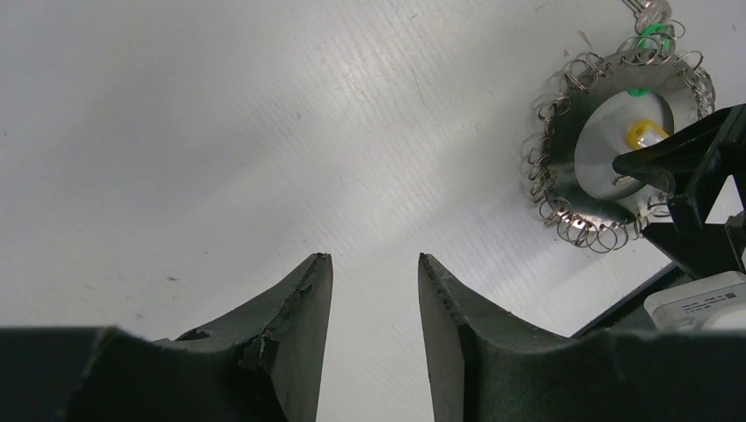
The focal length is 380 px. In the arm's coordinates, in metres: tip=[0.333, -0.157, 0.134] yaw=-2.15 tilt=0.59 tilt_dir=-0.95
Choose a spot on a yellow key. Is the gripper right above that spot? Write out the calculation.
Yellow key: at (647, 134)
Spot straight below the gripper: (336, 186)
Error right in the image ≈ 0.242 m
Error up in the image ≈ 0.029 m
Image right, in the arm's axes = (cos(yaw), sin(yaw)) = (cos(-2.15), sin(-2.15)) = (-0.547, -0.837)
Image up, in the arm's axes = (-sin(yaw), cos(yaw)) = (0.837, -0.547)
Move = error right * image right + error up * image up = 0.242 * (-0.547, -0.837) + 0.029 * (0.837, -0.547) = (-0.108, -0.218) m
New position = tip + move = (0.333, -0.157) + (-0.108, -0.218) = (0.225, -0.375) m
Distance to move = sqrt((-0.108)^2 + (-0.218)^2) = 0.243 m
Lined up (within 0.02 m)? 0.243 >= 0.02, so no
